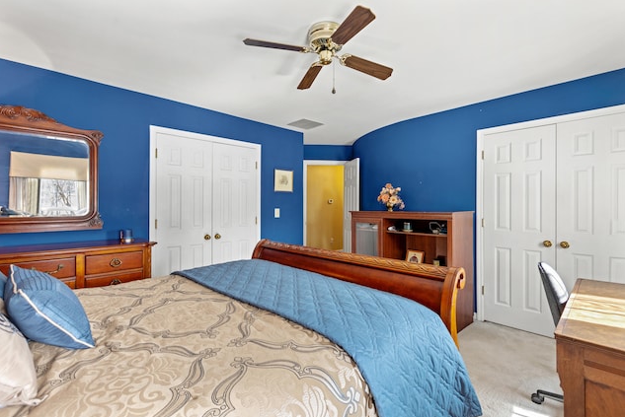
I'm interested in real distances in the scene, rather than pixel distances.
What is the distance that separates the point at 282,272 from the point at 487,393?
1.57m

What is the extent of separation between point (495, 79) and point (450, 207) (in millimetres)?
1464

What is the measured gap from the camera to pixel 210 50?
2296 mm

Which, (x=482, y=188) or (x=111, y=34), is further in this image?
(x=482, y=188)

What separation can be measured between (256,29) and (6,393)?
6.94 ft

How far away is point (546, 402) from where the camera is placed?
1917mm

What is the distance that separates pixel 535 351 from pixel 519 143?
6.52ft

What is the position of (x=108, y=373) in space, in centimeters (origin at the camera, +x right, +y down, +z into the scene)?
(-59, 48, 88)

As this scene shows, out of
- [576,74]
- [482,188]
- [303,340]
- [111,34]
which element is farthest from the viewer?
[482,188]

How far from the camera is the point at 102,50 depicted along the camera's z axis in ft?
7.56

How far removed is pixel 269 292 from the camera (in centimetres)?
163

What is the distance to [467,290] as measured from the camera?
3244mm

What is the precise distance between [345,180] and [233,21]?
3649 mm

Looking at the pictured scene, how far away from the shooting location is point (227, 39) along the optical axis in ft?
7.02

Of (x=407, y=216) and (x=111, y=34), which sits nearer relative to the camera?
(x=111, y=34)

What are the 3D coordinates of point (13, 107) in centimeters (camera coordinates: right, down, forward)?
(-243, -82, 246)

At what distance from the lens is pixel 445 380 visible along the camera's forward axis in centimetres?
133

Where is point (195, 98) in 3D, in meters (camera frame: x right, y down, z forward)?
(-1.28, -1.20, 3.29)

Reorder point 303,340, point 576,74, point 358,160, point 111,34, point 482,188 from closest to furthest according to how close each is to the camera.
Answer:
point 303,340, point 111,34, point 576,74, point 482,188, point 358,160

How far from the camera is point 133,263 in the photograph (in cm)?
264

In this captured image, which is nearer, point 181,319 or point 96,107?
point 181,319

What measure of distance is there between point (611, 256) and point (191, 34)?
384 cm

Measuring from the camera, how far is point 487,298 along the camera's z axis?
11.0 ft
